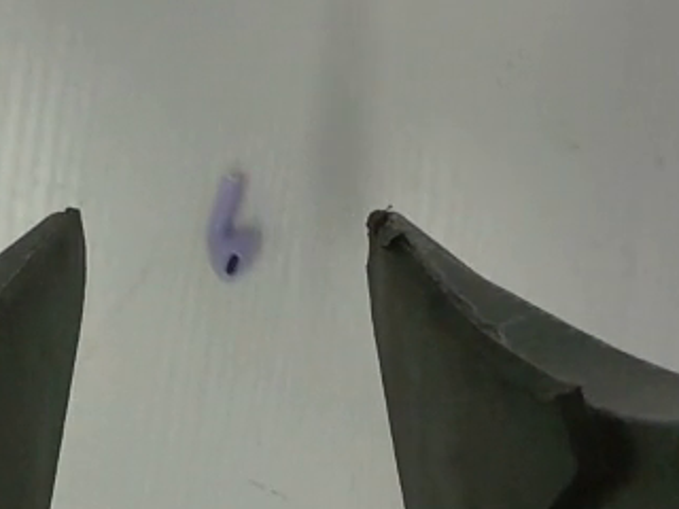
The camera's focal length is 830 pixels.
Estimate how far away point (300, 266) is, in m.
0.267
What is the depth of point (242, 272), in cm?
26.9
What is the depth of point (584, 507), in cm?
6.0
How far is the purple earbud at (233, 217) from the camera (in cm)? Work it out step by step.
Physical size ≈ 3.4 cm
Endpoints: (233, 172), (233, 278)
Apparent size = 278 - 172 = 106 px
Distance = focal length × physical size / apparent size = 830 × 3.4 / 106 = 26.6 cm
